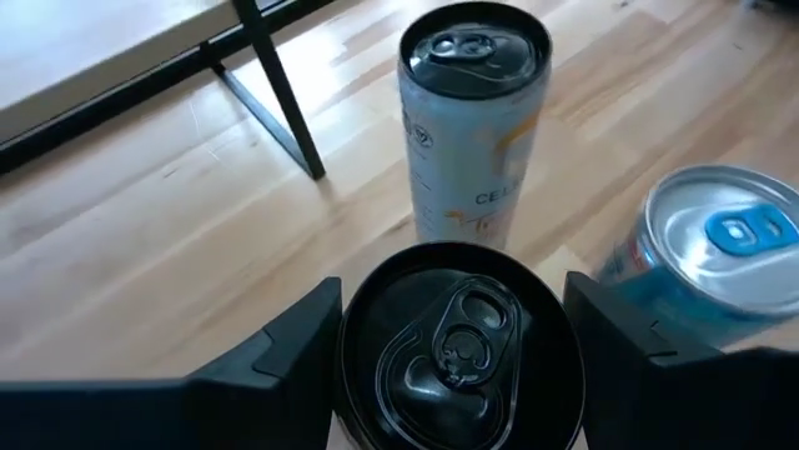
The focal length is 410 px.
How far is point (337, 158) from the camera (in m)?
0.332
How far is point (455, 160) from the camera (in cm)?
15.8
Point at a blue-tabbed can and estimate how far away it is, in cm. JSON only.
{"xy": [712, 251], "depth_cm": 11.9}
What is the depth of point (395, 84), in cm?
37.2
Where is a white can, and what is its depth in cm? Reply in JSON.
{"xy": [473, 119], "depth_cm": 14.1}
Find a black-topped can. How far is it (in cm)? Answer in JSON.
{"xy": [461, 344], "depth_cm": 8.8}
